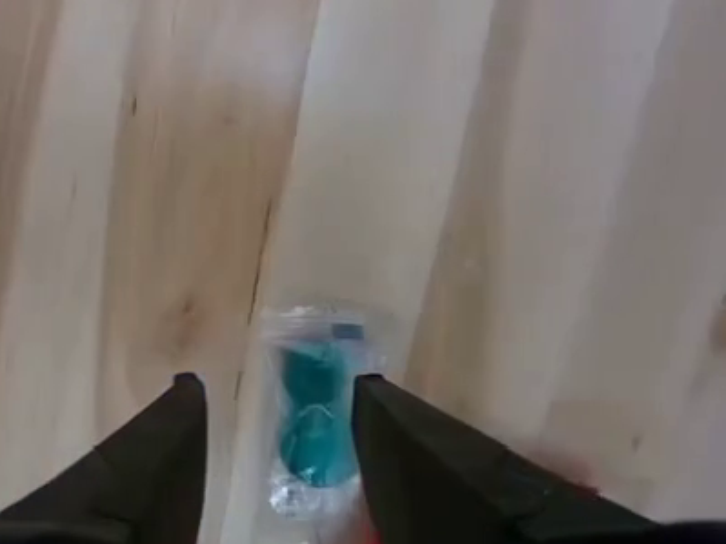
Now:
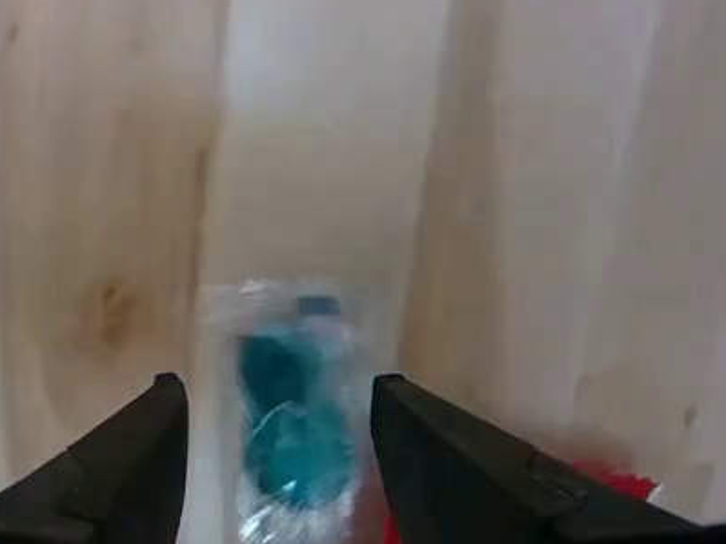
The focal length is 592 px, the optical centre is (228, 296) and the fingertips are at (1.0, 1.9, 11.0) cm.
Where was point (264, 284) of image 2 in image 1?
[308, 311]
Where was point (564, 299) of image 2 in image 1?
[544, 338]
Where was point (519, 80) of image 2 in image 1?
[525, 139]
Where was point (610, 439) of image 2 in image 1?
[572, 453]
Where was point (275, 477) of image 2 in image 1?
[303, 460]
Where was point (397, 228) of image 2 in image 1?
[415, 272]
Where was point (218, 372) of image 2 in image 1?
[264, 376]
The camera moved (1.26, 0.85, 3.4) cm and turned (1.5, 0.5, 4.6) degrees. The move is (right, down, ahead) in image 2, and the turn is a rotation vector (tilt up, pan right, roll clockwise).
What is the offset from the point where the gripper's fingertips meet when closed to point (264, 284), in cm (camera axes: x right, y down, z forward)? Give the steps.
In image 1: (308, 311)
Lens distortion: small
Corrected for the turn = (308, 311) rotated by (-1.5, -0.5, -4.6) degrees = (304, 320)
Disparity in x = 304 − 264 = 40 px
Pixels from centre = 304 − 228 = 76 px
Depth = (focal length × move right − pixels from centre × move ahead) ÷ disparity = (592 × 1.26 − 76 × 3.4) ÷ 40 = (745.92 − 258.4) ÷ 40 = 487.52 ÷ 40 = 12.2 cm
Right of the camera = (x − centre x) × depth ÷ focal length = (264 − 228) × 12.2 ÷ 592 = 0.7 cm
Down from the camera = (y − centre y) × depth ÷ focal length = (284 − 296) × 12.2 ÷ 592 = -0.2 cm
From the fingertips = (right, down, depth) − fingertips = (0.7, -0.2, 12.2) − (1.0, 1.9, 11.0) = (-0.3, -2.1, 1.2) cm
Would the fingertips close on that exact spot? no
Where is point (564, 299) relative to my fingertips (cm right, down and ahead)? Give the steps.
In image 1: (544, 338)
Lens distortion: small
Corrected for the turn = (544, 338) rotated by (-1.5, -0.5, -4.6) degrees = (541, 328)
Disparity in y = 328 − 299 = 29 px
Pixels from centre = 328 − 296 = 32 px
Depth = (focal length × move down − pixels from centre × move ahead) ÷ disparity = (592 × 0.85 − 32 × 3.4) ÷ 29 = (503.2 − 108.8) ÷ 29 = 394.4 ÷ 29 = 13.6 cm
Right of the camera = (x − centre x) × depth ÷ focal length = (564 − 228) × 13.6 ÷ 592 = 7.7 cm
Down from the camera = (y − centre y) × depth ÷ focal length = (299 − 296) × 13.6 ÷ 592 = 0.1 cm
From the fingertips = (right, down, depth) − fingertips = (7.7, 0.1, 13.6) − (1.0, 1.9, 11.0) = (6.7, -1.8, 2.6) cm
Would the fingertips close on that exact spot? no
